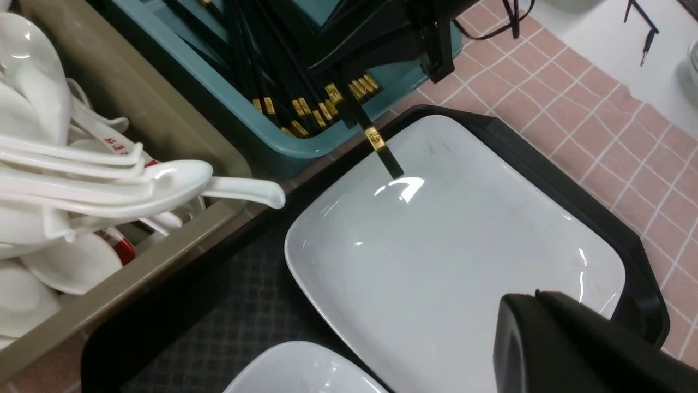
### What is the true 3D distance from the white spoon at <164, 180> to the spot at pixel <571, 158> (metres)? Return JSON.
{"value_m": 0.410}

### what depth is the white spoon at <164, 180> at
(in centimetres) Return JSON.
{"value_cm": 29.1}

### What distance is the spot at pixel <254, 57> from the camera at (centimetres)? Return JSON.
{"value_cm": 44.7}

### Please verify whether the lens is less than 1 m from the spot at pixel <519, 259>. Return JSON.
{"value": true}

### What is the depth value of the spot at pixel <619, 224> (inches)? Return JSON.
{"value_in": 17.2}

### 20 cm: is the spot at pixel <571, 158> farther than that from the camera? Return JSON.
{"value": true}

